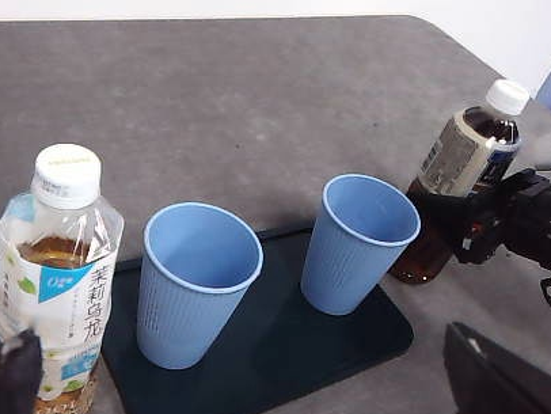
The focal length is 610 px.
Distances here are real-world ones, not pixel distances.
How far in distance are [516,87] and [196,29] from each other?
506 mm

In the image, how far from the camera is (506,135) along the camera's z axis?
0.52 metres

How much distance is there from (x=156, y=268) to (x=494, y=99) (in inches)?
12.48

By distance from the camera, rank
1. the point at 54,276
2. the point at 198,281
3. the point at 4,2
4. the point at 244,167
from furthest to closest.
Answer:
the point at 4,2
the point at 244,167
the point at 198,281
the point at 54,276

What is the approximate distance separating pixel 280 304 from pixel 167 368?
124mm

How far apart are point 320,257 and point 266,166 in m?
0.20

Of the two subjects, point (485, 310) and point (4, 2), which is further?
point (4, 2)

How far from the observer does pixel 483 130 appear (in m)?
0.52

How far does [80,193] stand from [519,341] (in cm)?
47.3

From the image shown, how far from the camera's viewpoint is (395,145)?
811 mm

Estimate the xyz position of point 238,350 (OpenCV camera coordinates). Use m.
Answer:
(-0.030, 0.115, 0.493)

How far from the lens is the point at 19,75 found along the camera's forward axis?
684 millimetres

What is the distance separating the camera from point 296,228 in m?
0.62

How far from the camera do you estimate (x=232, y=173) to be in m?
0.67

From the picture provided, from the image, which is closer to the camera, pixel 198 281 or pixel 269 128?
pixel 198 281

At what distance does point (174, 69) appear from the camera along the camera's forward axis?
0.79 meters

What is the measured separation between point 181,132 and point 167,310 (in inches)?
12.85

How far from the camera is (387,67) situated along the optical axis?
3.218 feet

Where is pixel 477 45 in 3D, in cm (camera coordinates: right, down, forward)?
(44.4, -35.8, 138.5)

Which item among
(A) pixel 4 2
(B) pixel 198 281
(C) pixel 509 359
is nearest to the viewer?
(C) pixel 509 359

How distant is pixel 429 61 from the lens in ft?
3.41

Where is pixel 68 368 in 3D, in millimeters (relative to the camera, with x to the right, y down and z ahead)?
(-118, 93, 350)

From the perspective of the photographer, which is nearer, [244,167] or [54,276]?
[54,276]
